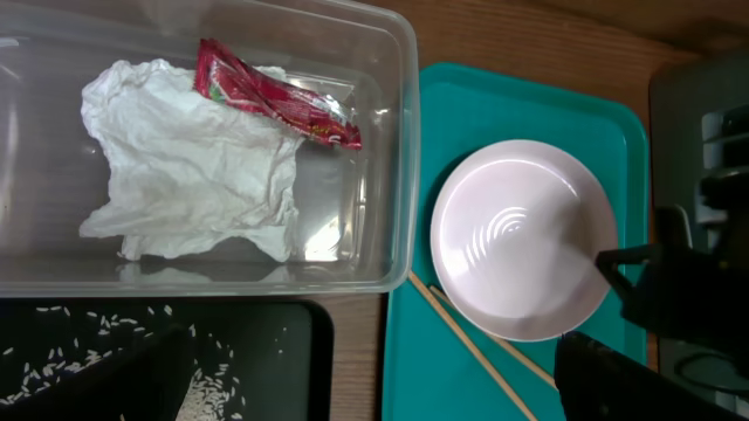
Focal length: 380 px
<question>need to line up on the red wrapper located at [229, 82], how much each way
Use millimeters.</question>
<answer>Left: 109 millimeters / up: 35 millimeters.</answer>
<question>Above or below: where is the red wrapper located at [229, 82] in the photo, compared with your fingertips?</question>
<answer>Above.</answer>
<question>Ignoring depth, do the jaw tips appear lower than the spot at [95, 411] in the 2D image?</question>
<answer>No.</answer>
